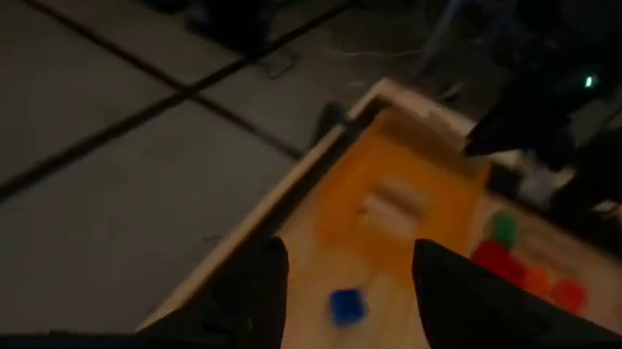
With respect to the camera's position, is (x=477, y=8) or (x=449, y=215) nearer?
(x=449, y=215)

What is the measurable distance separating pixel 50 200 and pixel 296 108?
1.219m

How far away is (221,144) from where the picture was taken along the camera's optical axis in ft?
5.856

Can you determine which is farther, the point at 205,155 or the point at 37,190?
the point at 205,155

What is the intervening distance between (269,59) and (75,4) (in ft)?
3.832

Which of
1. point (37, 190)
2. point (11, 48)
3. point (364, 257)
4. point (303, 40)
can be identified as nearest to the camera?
point (364, 257)

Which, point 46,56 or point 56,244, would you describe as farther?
point 46,56

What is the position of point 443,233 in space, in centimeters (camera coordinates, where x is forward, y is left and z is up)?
(54.1, -18.7, -8.4)

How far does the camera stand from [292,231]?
0.486 metres

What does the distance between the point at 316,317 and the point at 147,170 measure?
52.91 inches

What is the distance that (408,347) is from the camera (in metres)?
0.411

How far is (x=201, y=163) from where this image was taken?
1.669 m

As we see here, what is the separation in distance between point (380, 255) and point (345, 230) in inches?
2.22

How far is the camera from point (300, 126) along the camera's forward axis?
6.652ft

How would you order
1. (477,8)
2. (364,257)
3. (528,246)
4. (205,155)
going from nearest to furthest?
(364,257) < (528,246) < (205,155) < (477,8)

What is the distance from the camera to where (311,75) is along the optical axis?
7.912 ft

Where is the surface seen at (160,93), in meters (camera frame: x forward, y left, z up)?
(1.943, 0.741, 0.397)

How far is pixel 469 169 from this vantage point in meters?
0.614

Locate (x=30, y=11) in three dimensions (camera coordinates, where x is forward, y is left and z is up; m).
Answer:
(2.166, 1.529, 0.889)

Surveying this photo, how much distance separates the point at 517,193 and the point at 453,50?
2.789 meters

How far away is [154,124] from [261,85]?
0.668m

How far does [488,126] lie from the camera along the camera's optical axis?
0.432 m

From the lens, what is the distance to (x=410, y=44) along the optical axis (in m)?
3.130
